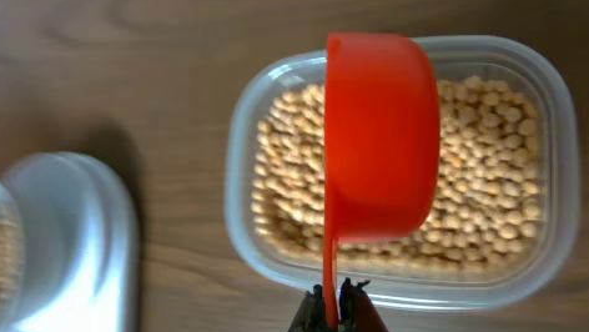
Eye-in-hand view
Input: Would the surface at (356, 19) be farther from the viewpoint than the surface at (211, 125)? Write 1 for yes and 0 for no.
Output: 0
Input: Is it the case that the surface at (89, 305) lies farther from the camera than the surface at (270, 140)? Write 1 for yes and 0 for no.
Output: 1
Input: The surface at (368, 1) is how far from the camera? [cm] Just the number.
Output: 27.3
